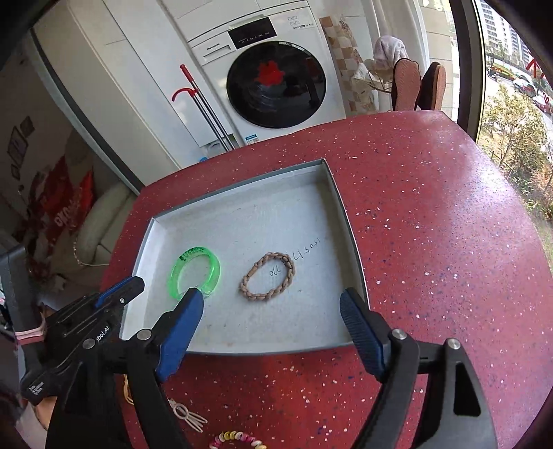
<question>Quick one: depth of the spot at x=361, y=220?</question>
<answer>0.22 meters</answer>
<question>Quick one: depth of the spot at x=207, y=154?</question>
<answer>1.23 meters</answer>
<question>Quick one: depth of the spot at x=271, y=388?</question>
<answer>0.16 meters</answer>
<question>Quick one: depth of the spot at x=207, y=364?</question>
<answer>0.19 meters</answer>
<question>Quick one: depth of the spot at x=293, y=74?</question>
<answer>0.80 meters</answer>
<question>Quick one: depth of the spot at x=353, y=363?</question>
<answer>0.15 meters</answer>
